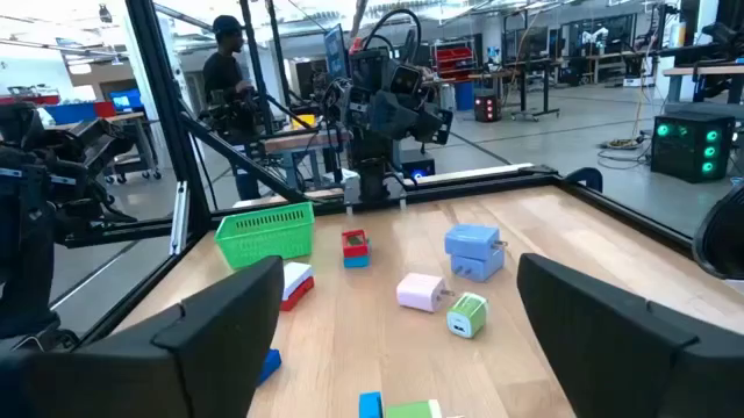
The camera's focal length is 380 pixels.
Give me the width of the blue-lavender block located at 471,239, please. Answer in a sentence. A gripper closing on the blue-lavender block located at 471,239 needs an opening of about 0.041 m.
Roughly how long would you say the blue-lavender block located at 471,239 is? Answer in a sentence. Physically, the blue-lavender block located at 471,239 is about 0.059 m in length.
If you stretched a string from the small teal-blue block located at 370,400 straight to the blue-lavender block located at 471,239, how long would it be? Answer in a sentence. The direct distance between the small teal-blue block located at 370,400 and the blue-lavender block located at 471,239 works out to 0.238 m.
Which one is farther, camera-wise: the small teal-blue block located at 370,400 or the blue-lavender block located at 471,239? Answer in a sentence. Ranking the small teal-blue block located at 370,400 and the blue-lavender block located at 471,239 by depth, the farther comes out as the blue-lavender block.
